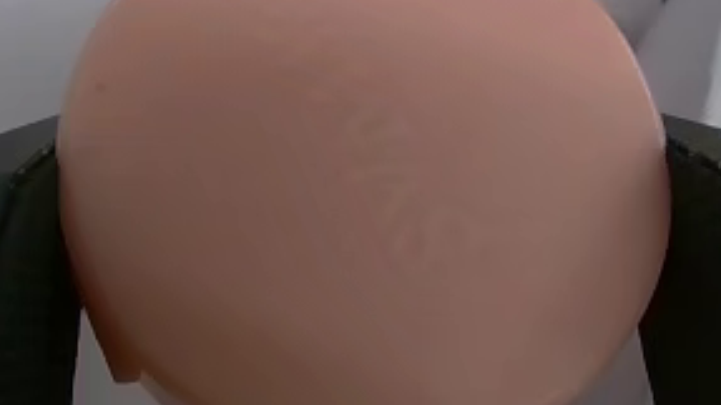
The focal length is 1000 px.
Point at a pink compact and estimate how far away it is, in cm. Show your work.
Location: (365, 182)
Endpoints: (61, 186), (666, 186)
Size in the image = 666 - 61 = 605 px
Physical size ~ 5.0 cm
Distance from the camera = focal length * physical size / size in the image = 1000 * 5.0 / 605 = 8.3 cm
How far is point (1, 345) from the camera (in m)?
0.07
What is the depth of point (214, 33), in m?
0.08
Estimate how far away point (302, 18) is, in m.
0.09
